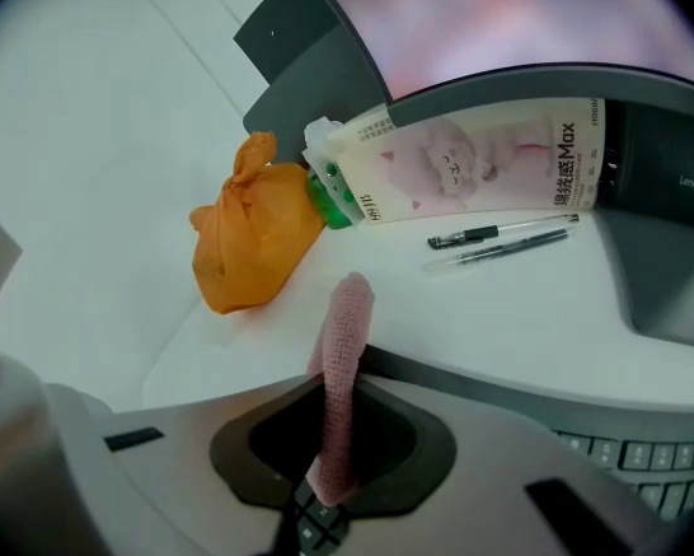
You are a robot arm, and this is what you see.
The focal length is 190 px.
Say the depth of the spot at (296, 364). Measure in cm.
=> 16.3 centimeters or so.
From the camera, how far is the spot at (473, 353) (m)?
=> Close to 0.105 meters.
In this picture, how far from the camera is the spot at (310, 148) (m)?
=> 0.236 meters, roughly.
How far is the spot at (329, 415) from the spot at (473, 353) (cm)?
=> Somewhere around 9.3 centimeters.
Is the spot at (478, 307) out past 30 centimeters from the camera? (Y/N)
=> N
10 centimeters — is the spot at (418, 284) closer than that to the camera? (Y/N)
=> N
